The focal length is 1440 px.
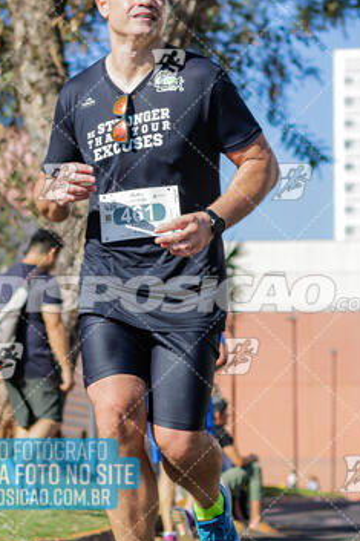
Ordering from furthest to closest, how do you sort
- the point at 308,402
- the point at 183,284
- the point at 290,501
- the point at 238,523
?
the point at 308,402, the point at 290,501, the point at 238,523, the point at 183,284

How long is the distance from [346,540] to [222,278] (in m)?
7.16

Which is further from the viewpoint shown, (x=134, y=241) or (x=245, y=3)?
(x=245, y=3)

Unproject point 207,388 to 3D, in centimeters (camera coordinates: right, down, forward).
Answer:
(9, 37, 451)

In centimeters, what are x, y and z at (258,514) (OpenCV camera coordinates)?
(66, 206, 1229)

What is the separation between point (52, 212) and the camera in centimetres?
458

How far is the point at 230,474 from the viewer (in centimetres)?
1168

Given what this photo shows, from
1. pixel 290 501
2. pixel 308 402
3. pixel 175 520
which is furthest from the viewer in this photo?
pixel 308 402

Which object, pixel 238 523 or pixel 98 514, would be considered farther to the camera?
pixel 238 523

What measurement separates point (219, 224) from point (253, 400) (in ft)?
158

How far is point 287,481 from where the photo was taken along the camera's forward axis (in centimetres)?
4650

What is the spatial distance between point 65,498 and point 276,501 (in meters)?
16.3

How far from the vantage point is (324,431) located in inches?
2060

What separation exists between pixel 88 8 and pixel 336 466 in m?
39.8

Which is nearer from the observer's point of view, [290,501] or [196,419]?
[196,419]

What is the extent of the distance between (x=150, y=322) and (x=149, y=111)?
2.19 ft

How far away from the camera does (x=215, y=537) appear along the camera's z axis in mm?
4628

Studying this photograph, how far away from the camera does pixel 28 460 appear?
28.6 ft

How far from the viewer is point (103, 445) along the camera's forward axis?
16.5ft

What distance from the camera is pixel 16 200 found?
38.4 feet

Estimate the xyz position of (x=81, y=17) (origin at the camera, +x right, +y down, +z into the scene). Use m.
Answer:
(-0.78, -2.02, 11.39)

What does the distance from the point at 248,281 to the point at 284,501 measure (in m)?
7.92

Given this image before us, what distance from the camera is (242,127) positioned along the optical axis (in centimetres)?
455
